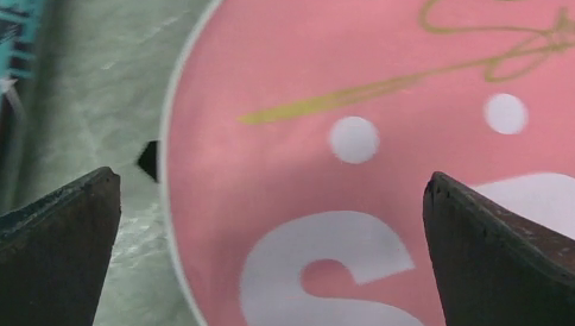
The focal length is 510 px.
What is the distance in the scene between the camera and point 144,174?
0.25m

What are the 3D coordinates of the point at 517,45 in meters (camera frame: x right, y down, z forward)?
(0.108, -0.055, 0.235)

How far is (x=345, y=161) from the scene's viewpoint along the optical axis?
0.22m

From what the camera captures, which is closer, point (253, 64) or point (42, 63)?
point (253, 64)

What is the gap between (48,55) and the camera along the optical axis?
0.823 ft

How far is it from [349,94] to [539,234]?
0.452ft

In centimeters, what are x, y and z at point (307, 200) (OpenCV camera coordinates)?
(0.8, 1.5, 22.0)

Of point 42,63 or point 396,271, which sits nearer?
point 396,271

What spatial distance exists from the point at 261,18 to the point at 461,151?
4.25 inches

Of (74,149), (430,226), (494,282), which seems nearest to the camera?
(494,282)

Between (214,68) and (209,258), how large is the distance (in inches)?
3.22

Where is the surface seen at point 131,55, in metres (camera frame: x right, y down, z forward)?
(-0.078, -0.054, 0.254)

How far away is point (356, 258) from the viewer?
0.717ft

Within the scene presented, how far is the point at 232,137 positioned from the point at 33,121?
0.10 metres

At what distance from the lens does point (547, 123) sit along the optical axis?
0.23 metres

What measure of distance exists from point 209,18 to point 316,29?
1.94 inches

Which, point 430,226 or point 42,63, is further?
point 42,63

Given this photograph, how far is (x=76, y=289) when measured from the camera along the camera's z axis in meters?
0.12

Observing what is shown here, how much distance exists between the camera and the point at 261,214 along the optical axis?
219 millimetres

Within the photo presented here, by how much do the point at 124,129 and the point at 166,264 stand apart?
6.8 cm

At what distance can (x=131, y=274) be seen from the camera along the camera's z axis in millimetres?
244

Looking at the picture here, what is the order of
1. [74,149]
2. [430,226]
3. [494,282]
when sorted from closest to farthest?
[494,282] < [430,226] < [74,149]

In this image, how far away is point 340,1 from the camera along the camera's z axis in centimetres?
23.4
